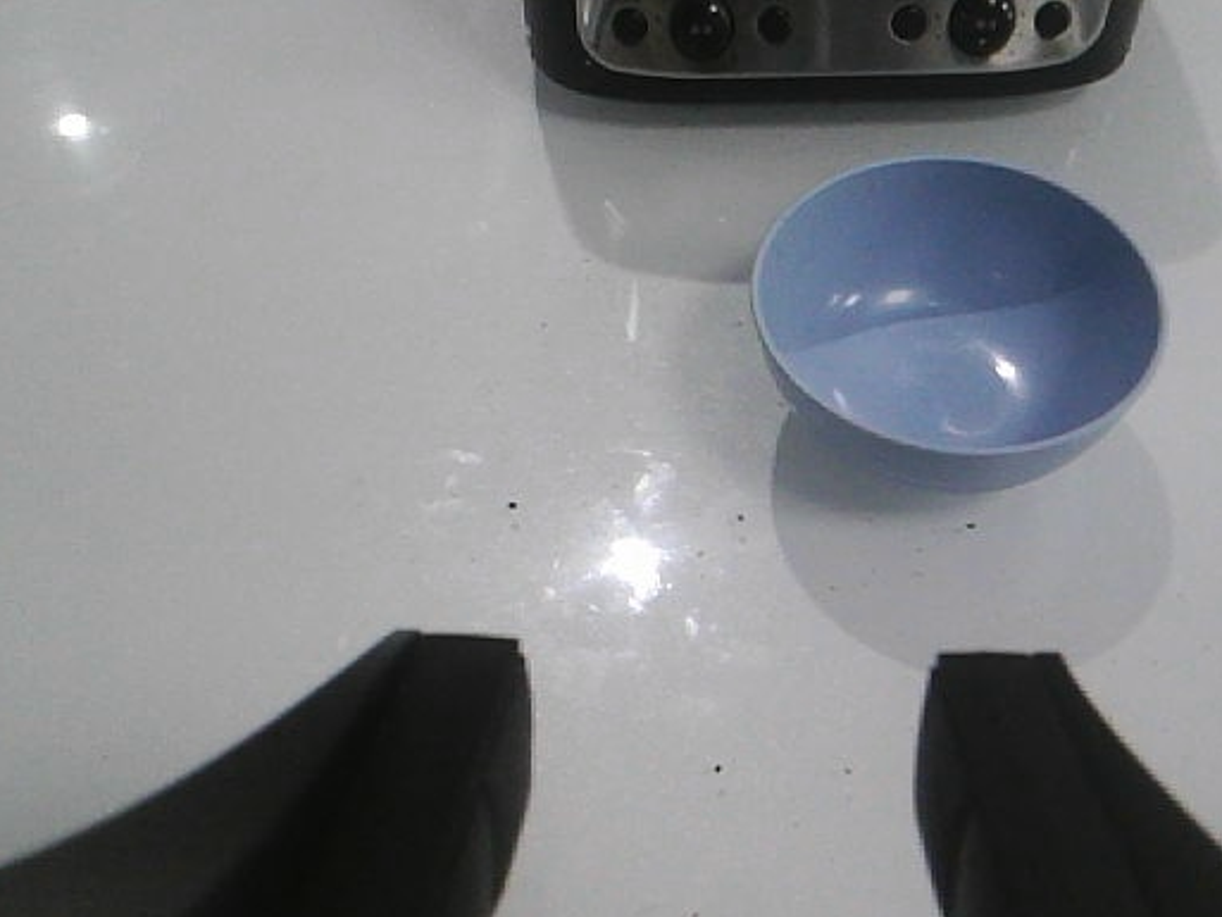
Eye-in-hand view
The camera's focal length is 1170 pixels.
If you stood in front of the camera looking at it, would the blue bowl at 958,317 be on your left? Yes
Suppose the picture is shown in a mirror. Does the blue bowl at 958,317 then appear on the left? Yes
